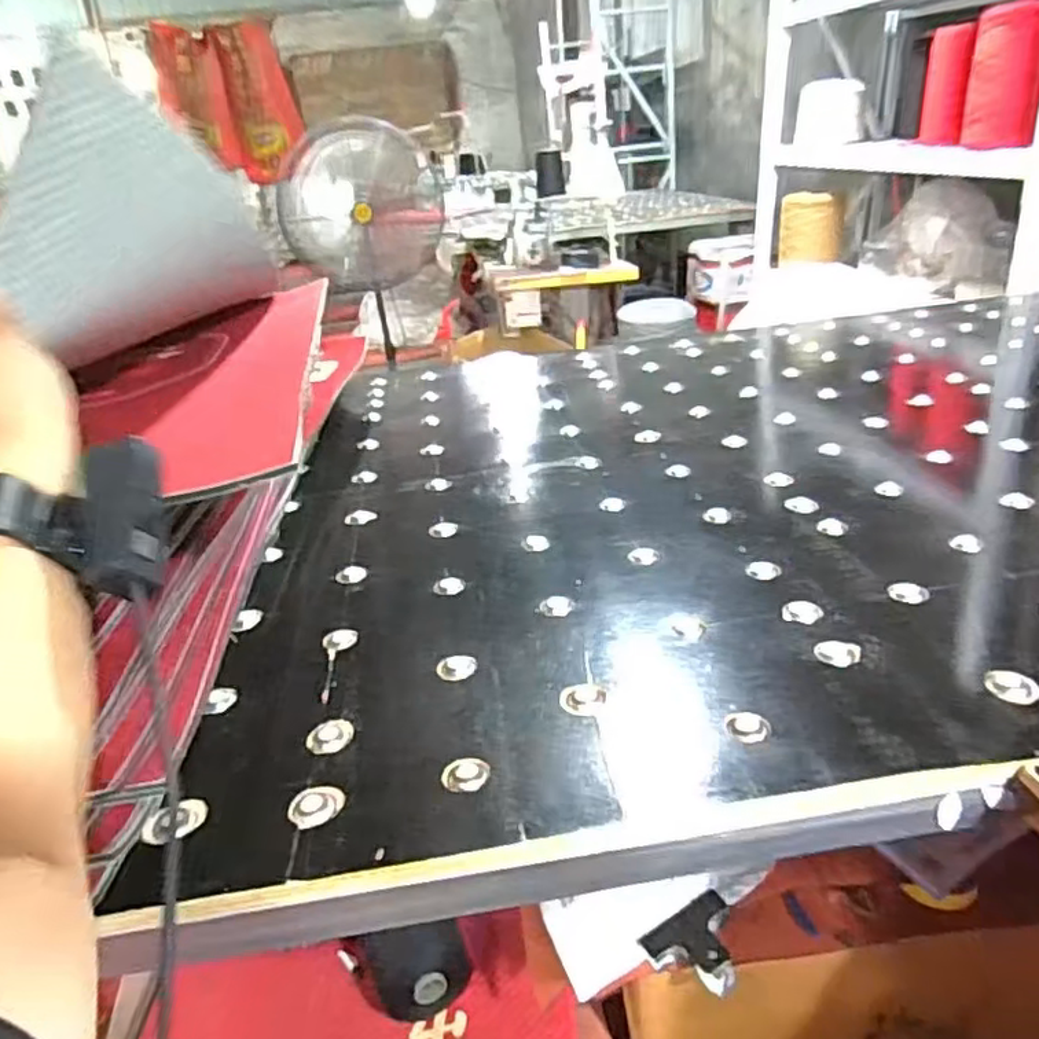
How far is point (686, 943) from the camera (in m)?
0.721
